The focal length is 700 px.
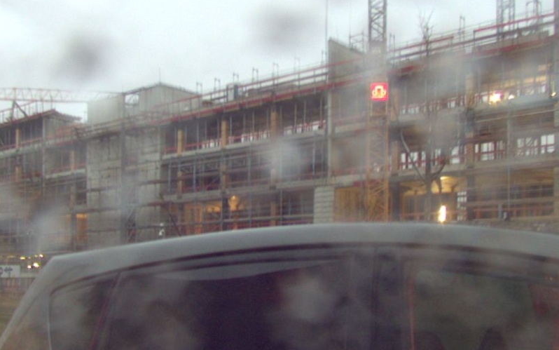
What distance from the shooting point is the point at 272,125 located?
57937mm

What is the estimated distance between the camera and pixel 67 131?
7384 centimetres

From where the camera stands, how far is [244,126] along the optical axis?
66142 millimetres

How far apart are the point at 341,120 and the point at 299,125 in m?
10.6

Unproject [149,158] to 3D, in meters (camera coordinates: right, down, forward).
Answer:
(-12.51, -1.50, 66.58)

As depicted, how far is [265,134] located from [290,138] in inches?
317

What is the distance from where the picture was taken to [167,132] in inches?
2632

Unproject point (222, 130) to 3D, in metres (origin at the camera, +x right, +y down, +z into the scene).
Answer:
(-5.11, -3.68, 61.31)

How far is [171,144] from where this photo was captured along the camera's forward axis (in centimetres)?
6725

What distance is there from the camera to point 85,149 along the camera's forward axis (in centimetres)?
7476

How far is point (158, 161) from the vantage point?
65771 millimetres

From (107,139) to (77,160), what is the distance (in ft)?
24.6

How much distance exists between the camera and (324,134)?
55.2 metres

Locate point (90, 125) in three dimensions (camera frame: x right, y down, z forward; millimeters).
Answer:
(-19939, -5062, 72601)

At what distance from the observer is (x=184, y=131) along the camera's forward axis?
66259 millimetres
